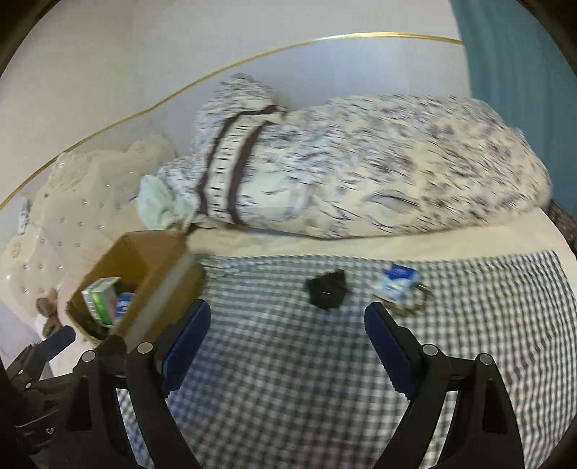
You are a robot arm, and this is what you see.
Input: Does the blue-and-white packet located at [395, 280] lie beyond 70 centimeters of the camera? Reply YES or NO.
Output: NO
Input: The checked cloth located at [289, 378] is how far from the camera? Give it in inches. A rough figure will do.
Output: 11 inches
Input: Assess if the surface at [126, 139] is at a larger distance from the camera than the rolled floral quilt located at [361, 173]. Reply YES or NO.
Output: YES
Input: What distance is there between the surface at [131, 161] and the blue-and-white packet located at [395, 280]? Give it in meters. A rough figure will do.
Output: 1.58 meters
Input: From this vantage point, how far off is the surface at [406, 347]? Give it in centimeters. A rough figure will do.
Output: 7 centimeters
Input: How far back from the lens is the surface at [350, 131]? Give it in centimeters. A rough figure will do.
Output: 49 centimeters
